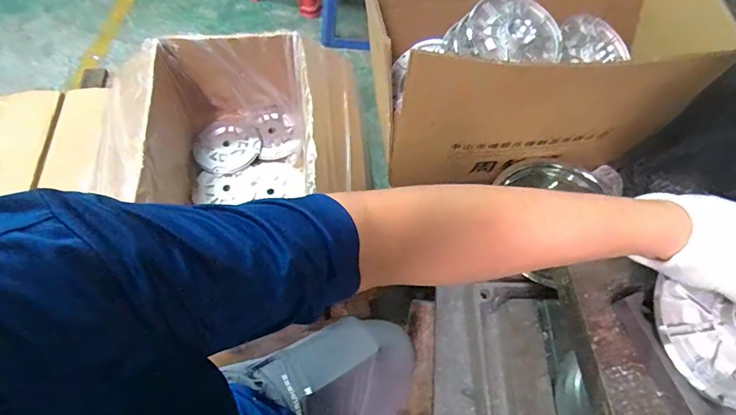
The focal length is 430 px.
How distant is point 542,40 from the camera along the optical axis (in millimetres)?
605

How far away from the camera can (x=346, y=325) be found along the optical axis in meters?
0.65

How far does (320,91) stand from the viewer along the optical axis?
81.8 cm

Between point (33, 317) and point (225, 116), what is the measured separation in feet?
2.68

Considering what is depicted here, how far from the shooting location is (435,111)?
651 millimetres

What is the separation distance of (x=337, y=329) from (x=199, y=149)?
489mm

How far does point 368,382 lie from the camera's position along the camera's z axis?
0.62 m

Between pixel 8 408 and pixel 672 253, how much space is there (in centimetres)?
39.9

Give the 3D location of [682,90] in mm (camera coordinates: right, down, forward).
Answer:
(443, -164, 610)

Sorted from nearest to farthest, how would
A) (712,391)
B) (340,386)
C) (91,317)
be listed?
(91,317) < (712,391) < (340,386)

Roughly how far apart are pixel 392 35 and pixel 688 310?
0.64m

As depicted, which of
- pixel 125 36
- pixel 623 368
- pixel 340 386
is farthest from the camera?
pixel 125 36

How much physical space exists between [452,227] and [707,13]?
0.54m

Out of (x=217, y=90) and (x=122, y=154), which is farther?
(x=217, y=90)

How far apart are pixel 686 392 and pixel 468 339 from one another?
1.176ft

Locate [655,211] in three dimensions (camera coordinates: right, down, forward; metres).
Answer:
(0.214, 0.003, 0.322)

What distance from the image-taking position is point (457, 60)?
1.763 ft

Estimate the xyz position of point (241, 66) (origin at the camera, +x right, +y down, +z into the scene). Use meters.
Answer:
(-0.251, -0.280, 0.861)

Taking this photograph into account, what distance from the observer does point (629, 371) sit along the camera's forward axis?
0.36 metres

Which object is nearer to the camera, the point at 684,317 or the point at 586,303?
the point at 684,317

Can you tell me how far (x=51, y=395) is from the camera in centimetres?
17.8

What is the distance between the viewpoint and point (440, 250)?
336mm
